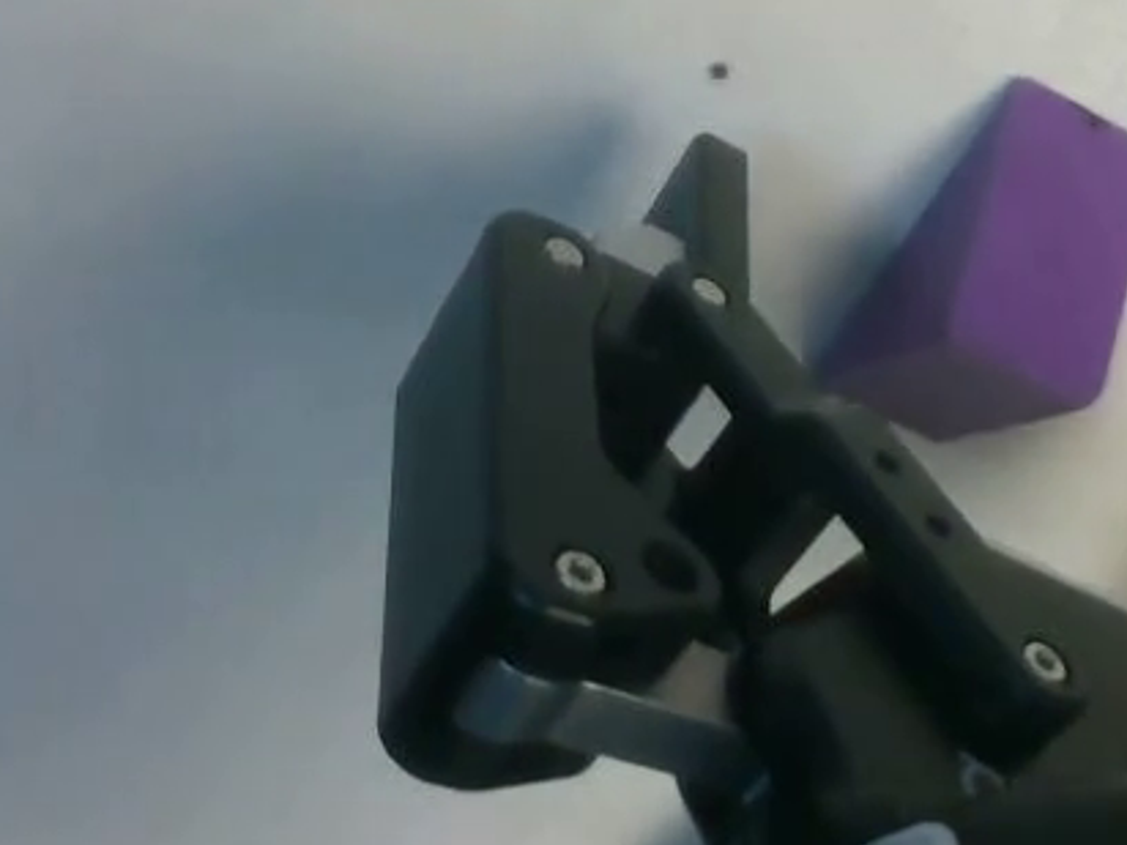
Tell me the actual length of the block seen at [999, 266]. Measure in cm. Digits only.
5.5

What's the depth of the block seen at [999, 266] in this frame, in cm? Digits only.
23.0

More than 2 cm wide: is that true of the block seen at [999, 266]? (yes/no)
Yes

